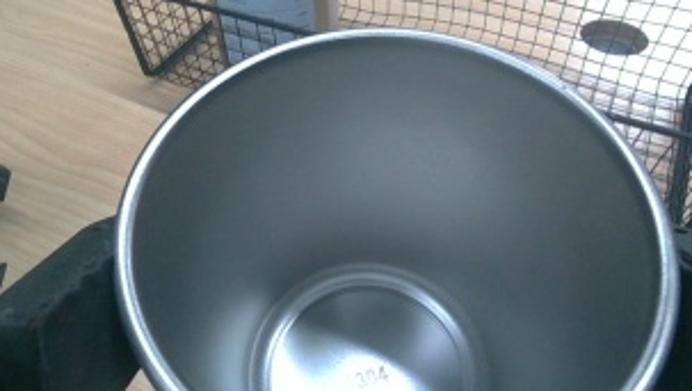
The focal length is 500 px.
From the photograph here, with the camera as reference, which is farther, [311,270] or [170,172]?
[311,270]

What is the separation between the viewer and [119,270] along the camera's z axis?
6.8 cm

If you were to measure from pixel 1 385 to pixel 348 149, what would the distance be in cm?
7.2

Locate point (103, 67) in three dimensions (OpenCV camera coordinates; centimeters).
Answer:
(-19.7, -10.4, 40.0)

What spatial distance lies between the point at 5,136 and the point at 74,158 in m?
0.07

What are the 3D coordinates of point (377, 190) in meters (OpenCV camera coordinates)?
(0.007, -0.001, 0.113)

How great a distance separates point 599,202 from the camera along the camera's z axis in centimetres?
8.7

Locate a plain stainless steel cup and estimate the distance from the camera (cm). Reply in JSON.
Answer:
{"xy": [389, 273], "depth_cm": 12.6}

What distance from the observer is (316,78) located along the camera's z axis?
96 mm

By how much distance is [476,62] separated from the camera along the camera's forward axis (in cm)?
9.3

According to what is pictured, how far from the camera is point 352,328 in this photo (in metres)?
0.12

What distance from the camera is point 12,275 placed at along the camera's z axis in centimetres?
27.5

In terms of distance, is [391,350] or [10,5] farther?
[10,5]

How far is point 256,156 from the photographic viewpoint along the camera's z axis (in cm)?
9.8

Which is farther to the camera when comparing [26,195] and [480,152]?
[26,195]

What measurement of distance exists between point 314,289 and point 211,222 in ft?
0.13

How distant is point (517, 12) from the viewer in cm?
42.7

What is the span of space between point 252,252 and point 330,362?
1.26 inches
